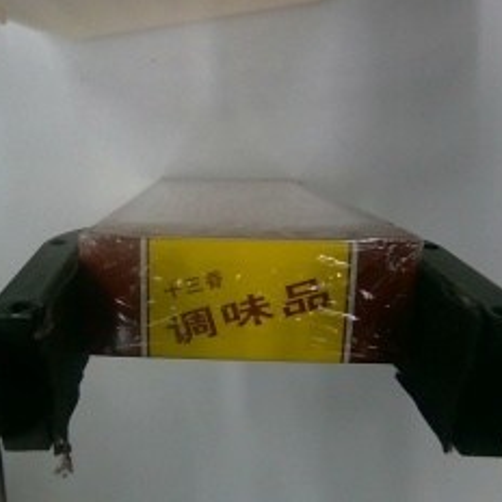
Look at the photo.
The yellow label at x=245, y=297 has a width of 1.8 centimetres.
